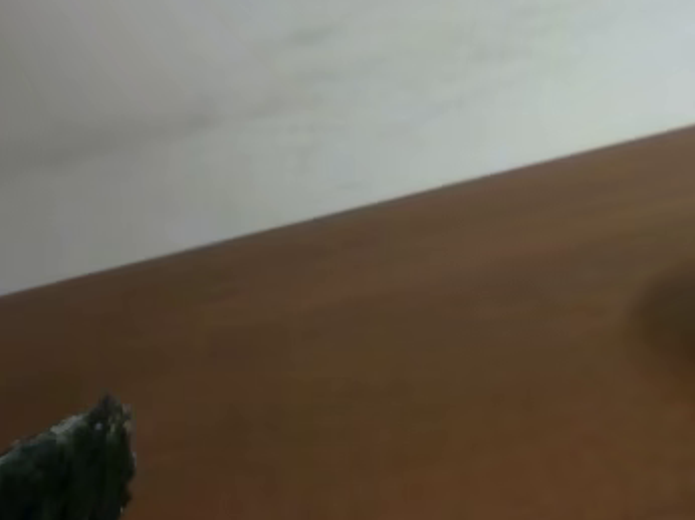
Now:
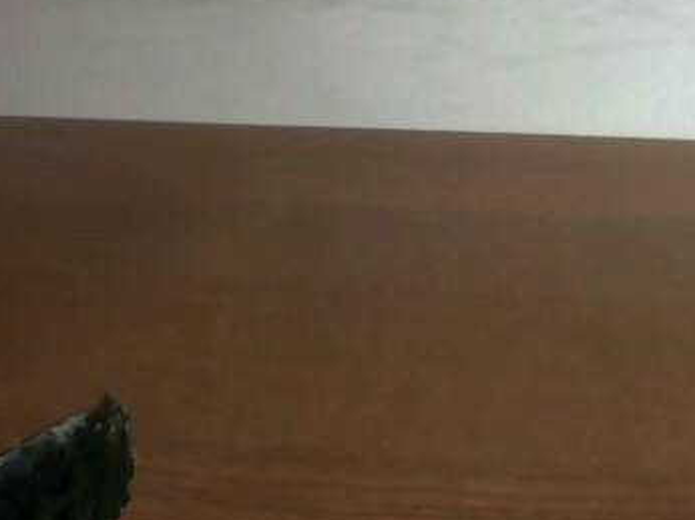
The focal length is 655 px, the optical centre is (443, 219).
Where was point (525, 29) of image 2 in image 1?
[392, 97]
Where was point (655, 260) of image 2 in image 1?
[566, 293]
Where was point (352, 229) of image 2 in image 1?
[276, 346]
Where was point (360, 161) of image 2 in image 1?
[272, 268]
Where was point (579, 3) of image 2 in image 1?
[435, 60]
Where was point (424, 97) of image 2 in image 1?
[318, 185]
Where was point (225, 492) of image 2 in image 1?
out of view
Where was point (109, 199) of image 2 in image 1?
[31, 383]
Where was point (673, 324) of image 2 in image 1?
[593, 356]
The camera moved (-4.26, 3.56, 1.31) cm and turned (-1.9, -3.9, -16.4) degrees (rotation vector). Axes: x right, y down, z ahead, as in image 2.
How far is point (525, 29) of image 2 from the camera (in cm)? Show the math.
Match in image 1: (392, 97)
Lens distortion: small
With the camera's turn undone = (392, 97) rotated by (1.9, 3.9, 16.4) degrees = (476, 72)
Parallax in x = 476 − 525 = -49 px
Pixels from centre = 476 − 443 = 33 px
Depth = (focal length × move right − pixels from centre × move ahead) / parallax = (655 × (-4.26) − 33 × 1.31) / (-49) = (-2790.3 − 43.23) / (-49) = -2833.53 / (-49) = 57.8 cm
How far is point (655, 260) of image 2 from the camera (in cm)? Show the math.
Match in image 1: (566, 293)
Lens distortion: small
With the camera's turn undone = (566, 293) rotated by (1.9, 3.9, 16.4) degrees = (588, 311)
Parallax in x = 588 − 655 = -67 px
Pixels from centre = 588 − 443 = 145 px
Depth = (focal length × move right − pixels from centre × move ahead) / parallax = (655 × (-4.26) − 145 × 1.31) / (-67) = (-2790.3 − 189.95) / (-67) = -2980.25 / (-67) = 44.5 cm
